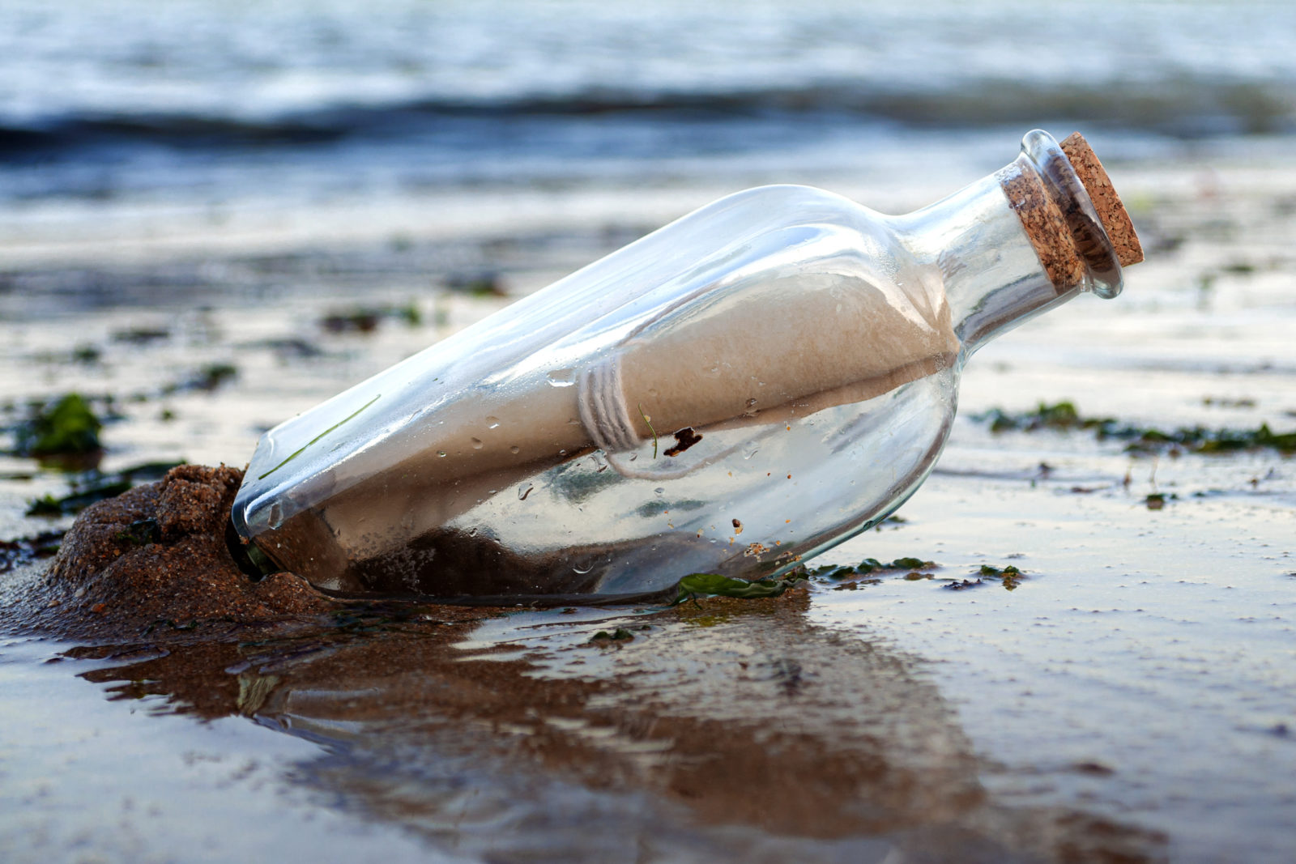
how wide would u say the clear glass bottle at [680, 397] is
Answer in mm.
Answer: 71 mm
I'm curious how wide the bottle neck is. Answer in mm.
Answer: 30 mm
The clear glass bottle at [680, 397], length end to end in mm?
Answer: 188 mm
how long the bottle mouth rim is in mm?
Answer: 38 mm
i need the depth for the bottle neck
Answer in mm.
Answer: 389 mm
